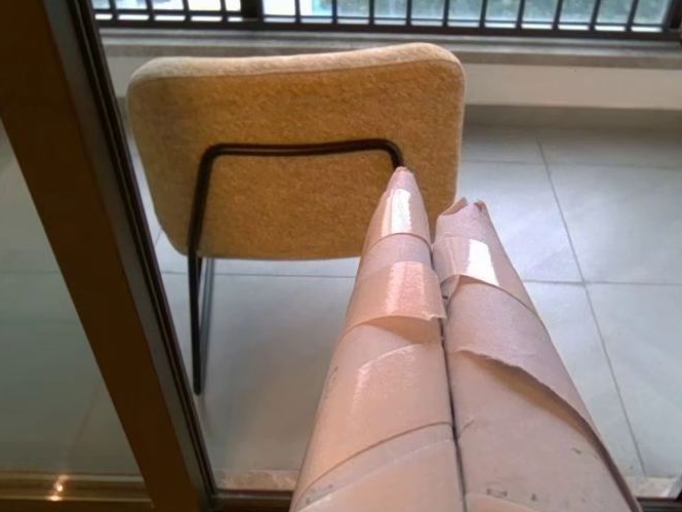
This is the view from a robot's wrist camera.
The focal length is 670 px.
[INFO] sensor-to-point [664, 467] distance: 132 centimeters
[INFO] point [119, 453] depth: 111 centimeters
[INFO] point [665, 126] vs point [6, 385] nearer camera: Point [6, 385]
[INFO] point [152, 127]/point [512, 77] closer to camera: Point [152, 127]
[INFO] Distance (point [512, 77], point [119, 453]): 175 centimeters
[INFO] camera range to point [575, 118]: 233 centimeters
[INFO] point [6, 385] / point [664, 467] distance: 123 centimeters
